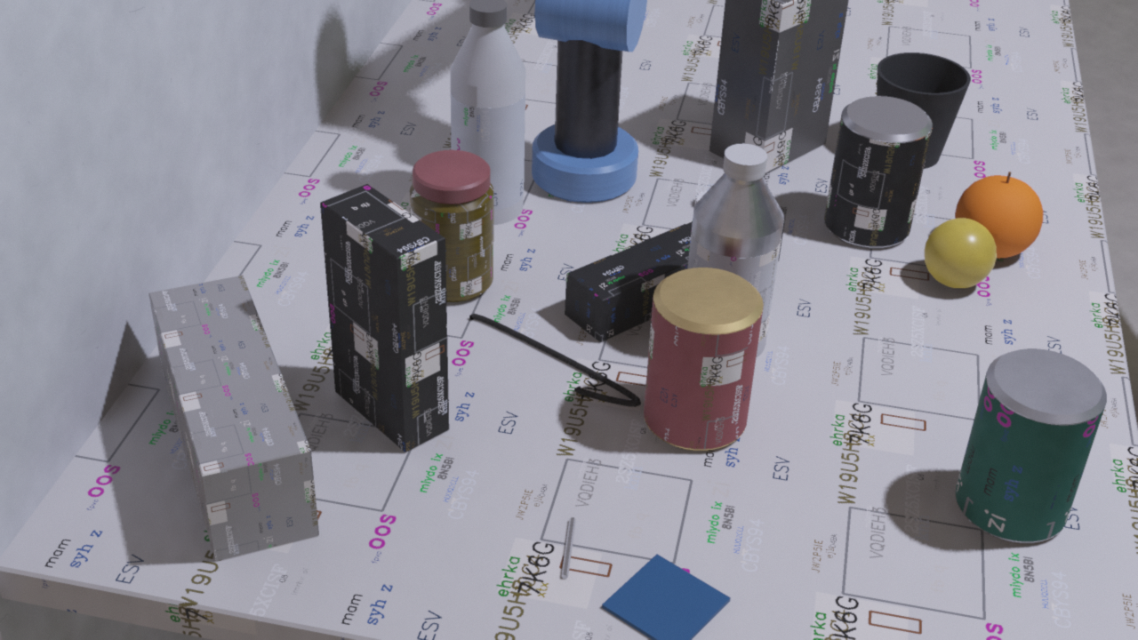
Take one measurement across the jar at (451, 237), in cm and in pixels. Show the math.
Actual size ≈ 11.7 cm
Opposite edges: (451, 150), (451, 301)
Apparent size = 301 - 150 = 151 px
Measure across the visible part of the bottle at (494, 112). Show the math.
Actual size ≈ 6.0 cm
Opposite edges: (451, 112), (524, 112)
Apparent size = 524 - 451 = 73 px
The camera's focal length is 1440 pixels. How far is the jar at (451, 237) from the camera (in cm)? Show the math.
Depth = focal length · actual size / apparent size = 1440 · 11.7 / 151 = 111.6 cm
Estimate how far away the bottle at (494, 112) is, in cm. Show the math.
Depth = focal length · actual size / apparent size = 1440 · 6.0 / 73 = 118.4 cm
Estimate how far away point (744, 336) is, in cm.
94.8
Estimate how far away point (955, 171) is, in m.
1.33
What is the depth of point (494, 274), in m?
1.17
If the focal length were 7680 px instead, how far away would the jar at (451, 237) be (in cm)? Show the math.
Depth = focal length · actual size / apparent size = 7680 · 11.7 / 151 = 595.1 cm
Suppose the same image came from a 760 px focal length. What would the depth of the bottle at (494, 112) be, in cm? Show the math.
Depth = focal length · actual size / apparent size = 760 · 6.0 / 73 = 62.5 cm
